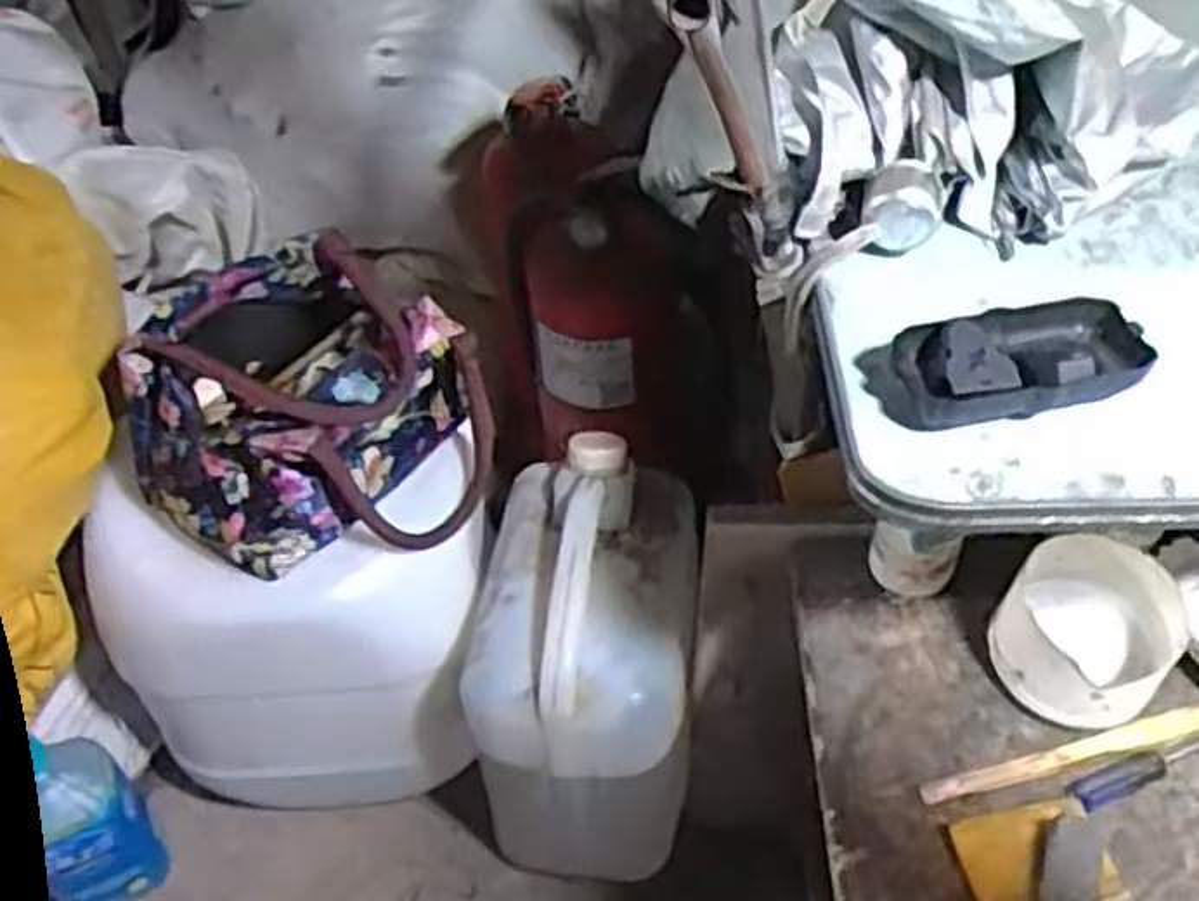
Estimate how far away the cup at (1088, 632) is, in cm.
60.8
